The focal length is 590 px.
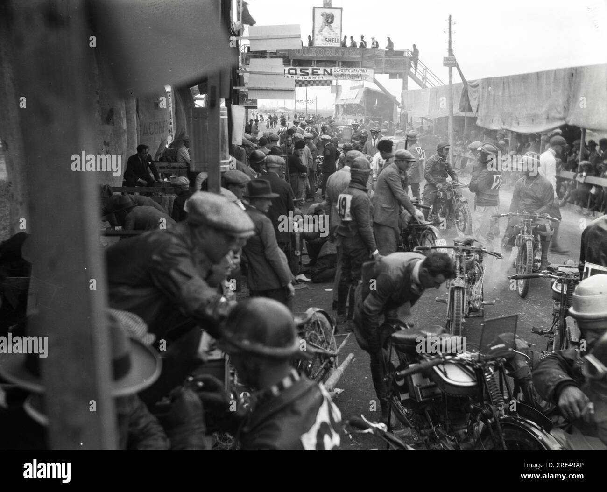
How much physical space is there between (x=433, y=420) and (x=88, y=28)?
3.26 m

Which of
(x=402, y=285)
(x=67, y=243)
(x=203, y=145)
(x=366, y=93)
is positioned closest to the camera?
(x=67, y=243)

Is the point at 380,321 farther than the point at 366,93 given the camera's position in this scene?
No

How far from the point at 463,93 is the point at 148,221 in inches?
740

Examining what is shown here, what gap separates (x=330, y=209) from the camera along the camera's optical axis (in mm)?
8633

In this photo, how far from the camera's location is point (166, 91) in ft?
51.2

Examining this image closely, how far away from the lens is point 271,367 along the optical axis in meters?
2.19

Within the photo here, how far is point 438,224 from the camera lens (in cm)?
1259

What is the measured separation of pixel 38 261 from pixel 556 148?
14323 millimetres

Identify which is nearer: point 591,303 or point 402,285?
point 591,303

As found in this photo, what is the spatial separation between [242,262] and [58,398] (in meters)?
4.39

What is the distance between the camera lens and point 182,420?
2.52 m

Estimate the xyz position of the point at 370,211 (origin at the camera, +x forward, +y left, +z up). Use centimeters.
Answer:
(741, -83, 43)

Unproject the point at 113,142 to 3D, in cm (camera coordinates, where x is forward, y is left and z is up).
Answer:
(995, 318, 173)

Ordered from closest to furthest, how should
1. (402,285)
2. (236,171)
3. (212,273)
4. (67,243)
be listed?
1. (67,243)
2. (212,273)
3. (402,285)
4. (236,171)

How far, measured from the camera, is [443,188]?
12531mm

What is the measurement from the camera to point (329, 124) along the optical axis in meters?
31.2

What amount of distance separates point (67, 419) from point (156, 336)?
1355 mm

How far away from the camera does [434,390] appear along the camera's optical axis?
4.12 m

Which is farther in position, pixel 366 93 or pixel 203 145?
pixel 366 93

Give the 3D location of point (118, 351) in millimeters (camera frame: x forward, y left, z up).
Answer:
(2172, 676, -386)

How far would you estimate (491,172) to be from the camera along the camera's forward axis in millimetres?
11414

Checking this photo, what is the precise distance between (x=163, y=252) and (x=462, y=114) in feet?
73.1
